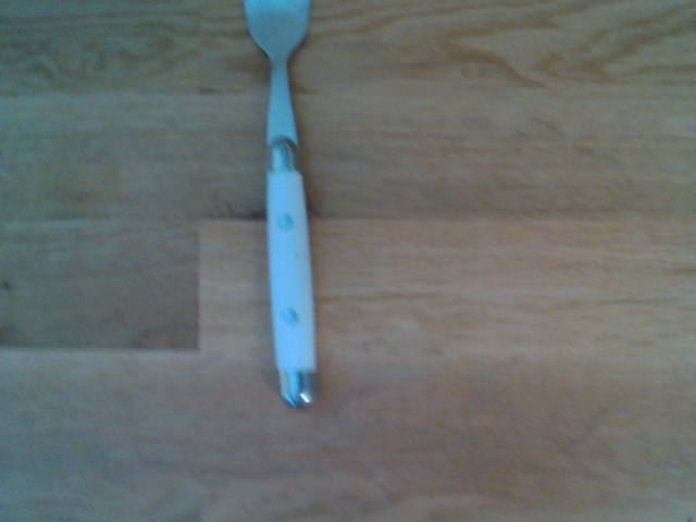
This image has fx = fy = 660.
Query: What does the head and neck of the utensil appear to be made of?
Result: The head and neck of the utensil appear to be made of metal.
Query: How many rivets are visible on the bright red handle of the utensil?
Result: The handle is white, with two rivets.
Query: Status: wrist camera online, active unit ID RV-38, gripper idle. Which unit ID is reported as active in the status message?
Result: The active unit ID is RV-38.
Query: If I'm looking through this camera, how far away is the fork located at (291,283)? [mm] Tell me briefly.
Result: 247 millimetres or so.
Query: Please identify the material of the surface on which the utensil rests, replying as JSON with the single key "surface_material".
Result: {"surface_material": "wood"}
